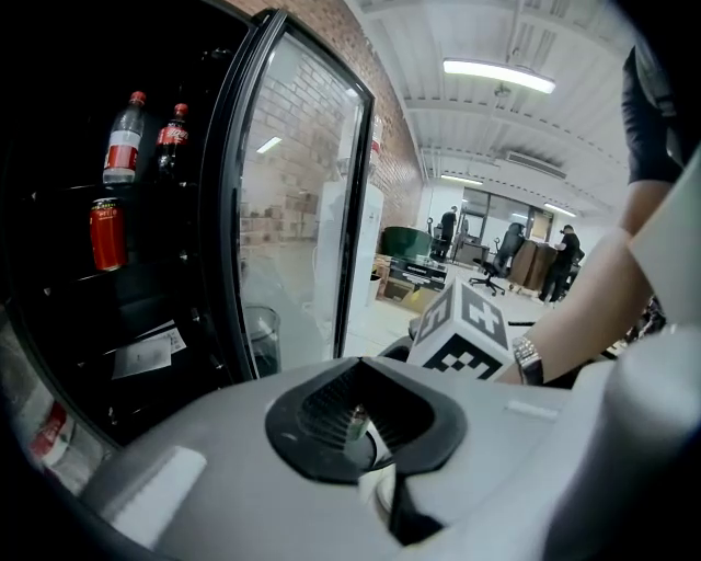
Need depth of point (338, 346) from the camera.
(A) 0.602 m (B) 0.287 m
A
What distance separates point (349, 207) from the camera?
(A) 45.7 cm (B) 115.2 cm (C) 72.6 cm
A
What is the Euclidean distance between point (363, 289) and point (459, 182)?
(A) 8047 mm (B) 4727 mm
B
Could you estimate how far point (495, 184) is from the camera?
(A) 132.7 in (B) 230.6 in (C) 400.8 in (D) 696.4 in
A
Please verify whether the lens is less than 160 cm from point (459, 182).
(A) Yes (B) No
B
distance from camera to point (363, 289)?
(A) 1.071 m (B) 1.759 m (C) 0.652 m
A
